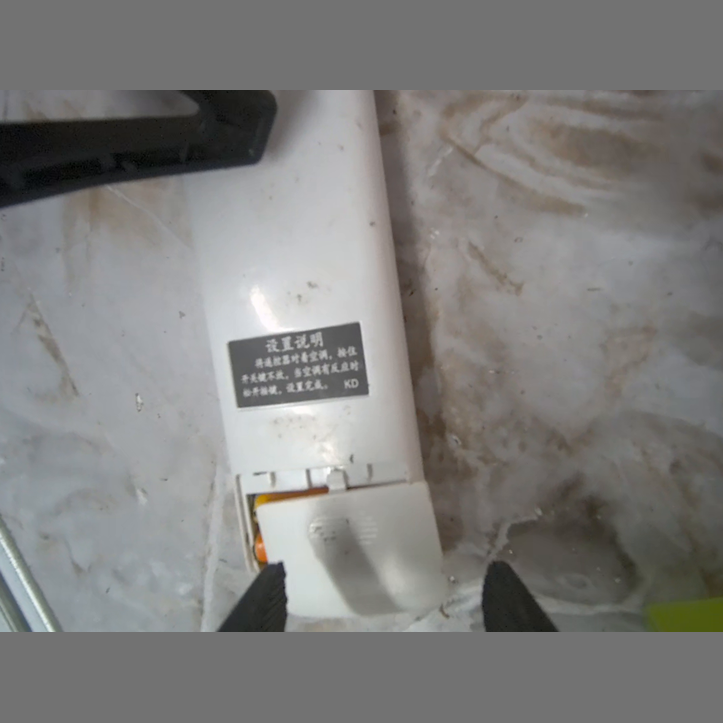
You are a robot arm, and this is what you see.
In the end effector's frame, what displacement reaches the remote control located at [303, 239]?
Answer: 0.7 in to the left, then 2.5 in up, then 1.7 in forward
